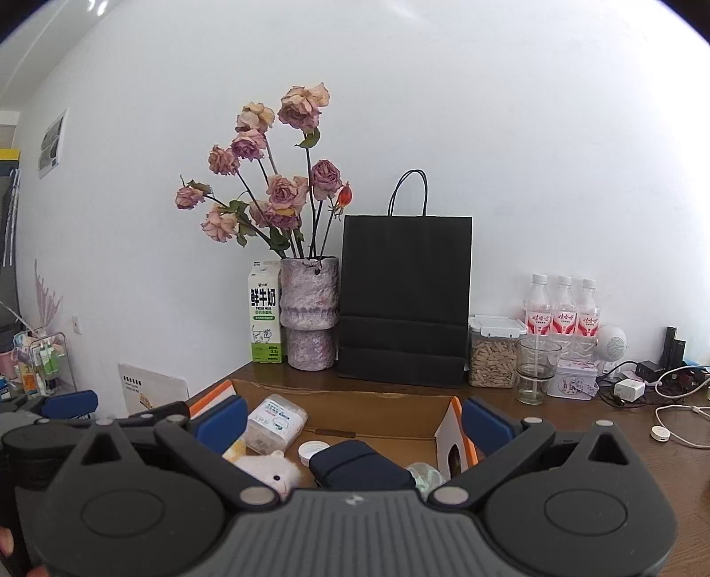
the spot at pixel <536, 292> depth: 62 cm.
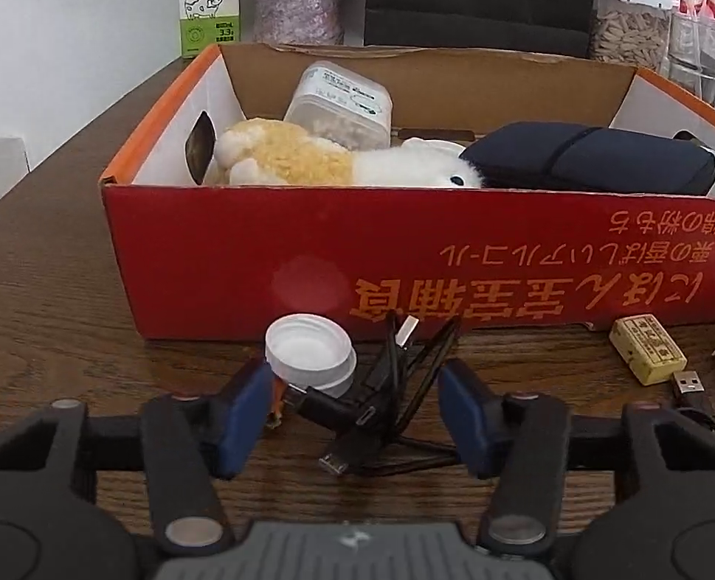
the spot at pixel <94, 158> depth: 37 cm.
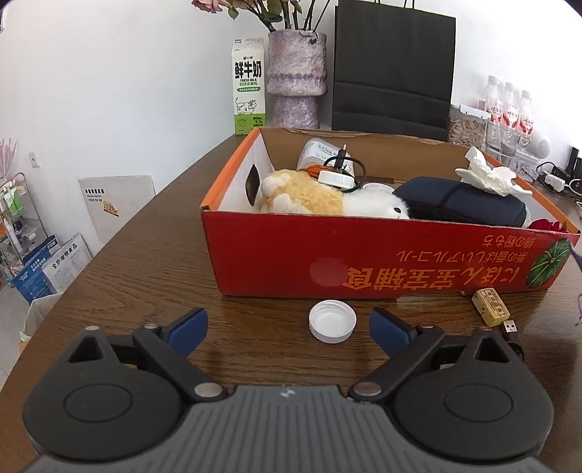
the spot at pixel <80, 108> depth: 69 cm.
